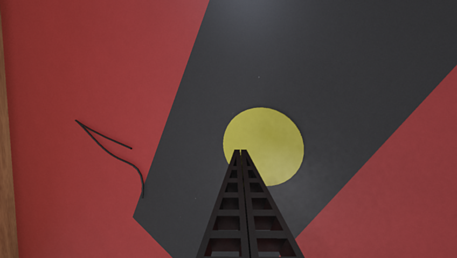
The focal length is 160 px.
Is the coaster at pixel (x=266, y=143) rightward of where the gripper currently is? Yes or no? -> Yes.
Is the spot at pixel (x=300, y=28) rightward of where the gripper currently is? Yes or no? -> Yes.
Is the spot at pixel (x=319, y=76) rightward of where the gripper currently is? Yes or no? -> Yes.
